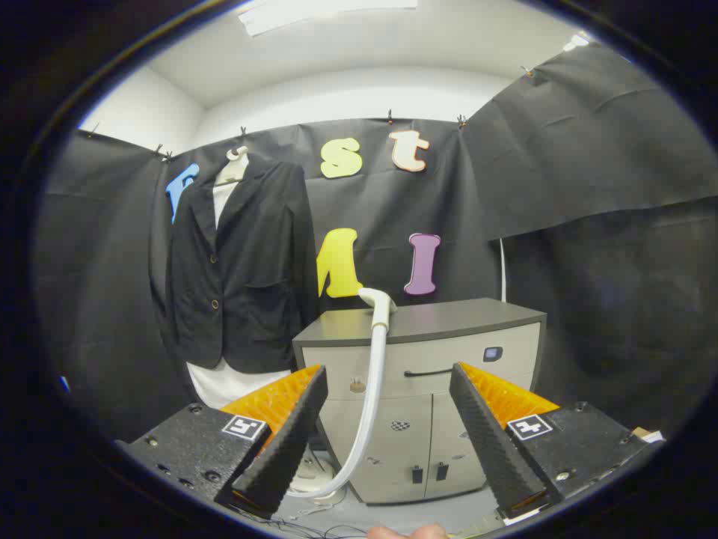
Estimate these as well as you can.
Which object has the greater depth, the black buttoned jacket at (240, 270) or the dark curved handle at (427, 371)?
black buttoned jacket
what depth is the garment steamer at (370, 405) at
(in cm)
32.2
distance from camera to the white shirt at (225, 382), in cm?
48.1
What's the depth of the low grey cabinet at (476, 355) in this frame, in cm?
42.2
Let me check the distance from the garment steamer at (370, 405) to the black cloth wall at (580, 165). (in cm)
83.1
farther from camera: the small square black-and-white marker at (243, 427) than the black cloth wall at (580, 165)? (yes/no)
no
